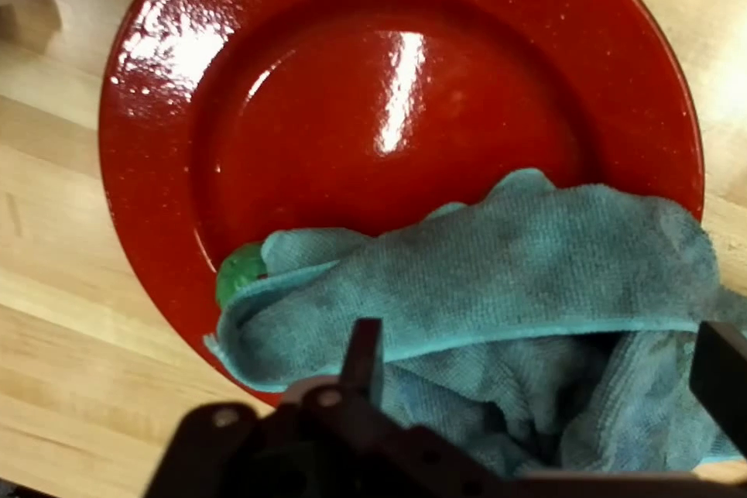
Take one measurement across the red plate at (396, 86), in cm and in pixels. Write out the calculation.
Actual size ≈ 24.0 cm
Edge pixels: (109, 202), (661, 35)
Size in the image = √((661 - 109)² + (202 - 35)²) = 577 px
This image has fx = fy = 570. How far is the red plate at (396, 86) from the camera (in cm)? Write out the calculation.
Depth = focal length × actual size / size in the image = 570 × 24.0 / 577 = 23.7 cm
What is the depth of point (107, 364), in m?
0.348
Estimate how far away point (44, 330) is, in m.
0.341
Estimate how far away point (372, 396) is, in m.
0.128
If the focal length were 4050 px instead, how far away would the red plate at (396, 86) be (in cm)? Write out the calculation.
Depth = focal length × actual size / size in the image = 4050 × 24.0 / 577 = 168.5 cm
